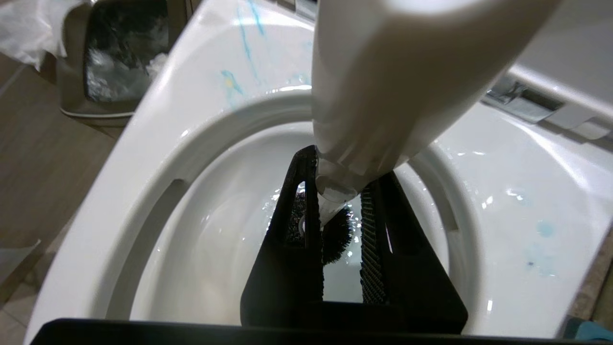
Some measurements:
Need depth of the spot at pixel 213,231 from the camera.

0.362 meters or so.

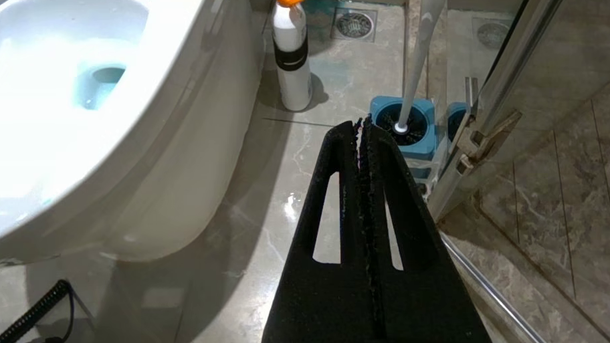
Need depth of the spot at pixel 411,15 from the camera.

0.924 meters or so.

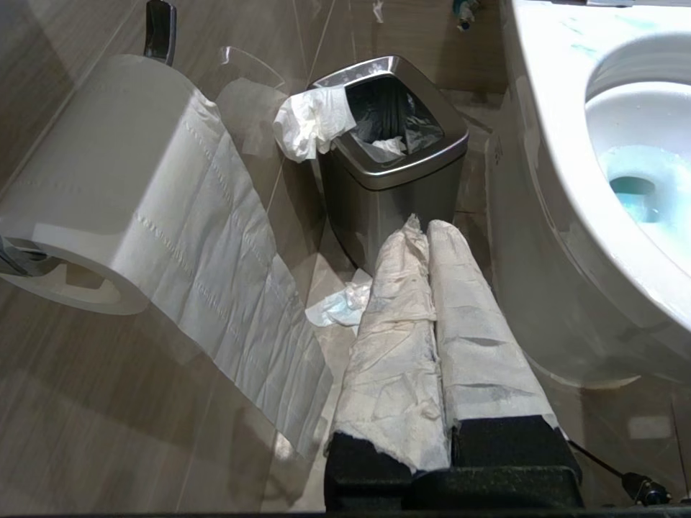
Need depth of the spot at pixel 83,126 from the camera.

0.209 meters or so.

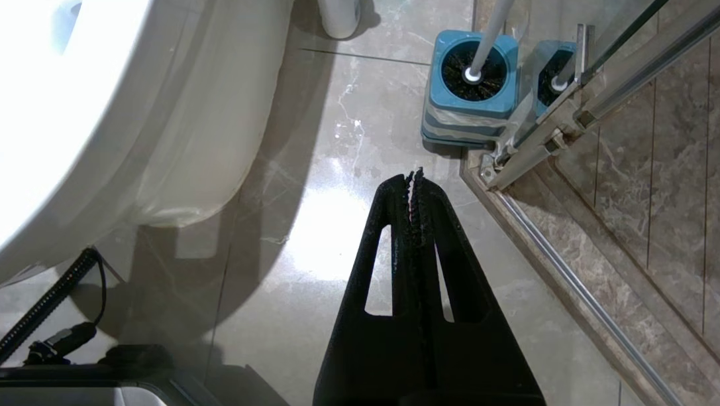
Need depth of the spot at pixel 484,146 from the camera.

0.608 meters or so.

